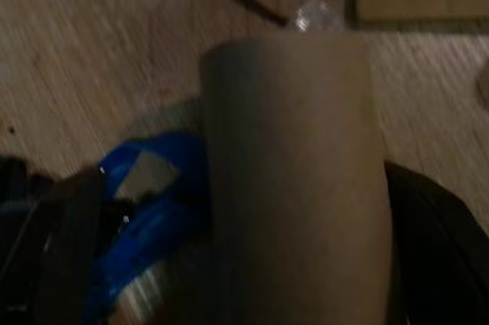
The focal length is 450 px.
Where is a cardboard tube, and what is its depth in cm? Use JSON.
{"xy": [312, 313], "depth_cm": 7.6}
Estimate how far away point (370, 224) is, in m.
0.080
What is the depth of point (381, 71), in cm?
12.3
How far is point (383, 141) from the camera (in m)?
0.121
